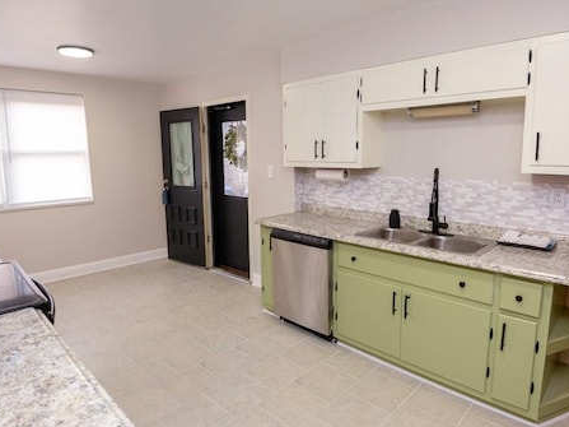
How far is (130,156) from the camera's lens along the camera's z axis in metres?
5.17

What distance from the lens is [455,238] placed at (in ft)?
8.75

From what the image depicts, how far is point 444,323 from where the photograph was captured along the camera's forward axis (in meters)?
2.30

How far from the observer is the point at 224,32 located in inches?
122

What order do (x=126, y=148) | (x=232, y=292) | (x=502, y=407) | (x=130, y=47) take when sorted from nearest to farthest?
(x=502, y=407), (x=130, y=47), (x=232, y=292), (x=126, y=148)

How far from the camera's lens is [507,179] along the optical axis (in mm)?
2509

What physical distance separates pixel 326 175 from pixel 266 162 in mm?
908

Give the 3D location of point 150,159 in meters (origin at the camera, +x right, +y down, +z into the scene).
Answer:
(-1.85, -0.74, 5.35)

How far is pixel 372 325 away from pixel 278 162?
189 centimetres

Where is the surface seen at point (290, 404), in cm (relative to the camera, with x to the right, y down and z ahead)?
(4, 114, 231)

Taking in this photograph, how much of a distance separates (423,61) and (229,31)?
1522mm

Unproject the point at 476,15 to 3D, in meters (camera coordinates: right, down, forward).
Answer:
(1.20, -1.23, 2.38)

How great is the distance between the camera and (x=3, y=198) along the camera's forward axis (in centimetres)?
423

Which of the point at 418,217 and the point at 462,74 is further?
the point at 418,217

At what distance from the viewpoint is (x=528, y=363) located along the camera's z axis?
2.01 meters

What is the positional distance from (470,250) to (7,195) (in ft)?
15.2

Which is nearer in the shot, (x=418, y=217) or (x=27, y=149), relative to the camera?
(x=418, y=217)

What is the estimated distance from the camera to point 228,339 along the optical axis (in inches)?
123

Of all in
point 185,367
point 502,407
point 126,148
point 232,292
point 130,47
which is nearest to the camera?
point 502,407

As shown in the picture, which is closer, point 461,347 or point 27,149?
point 461,347

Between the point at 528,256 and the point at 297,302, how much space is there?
67.2 inches

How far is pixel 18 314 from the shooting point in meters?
1.39

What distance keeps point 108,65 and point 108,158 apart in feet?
4.11
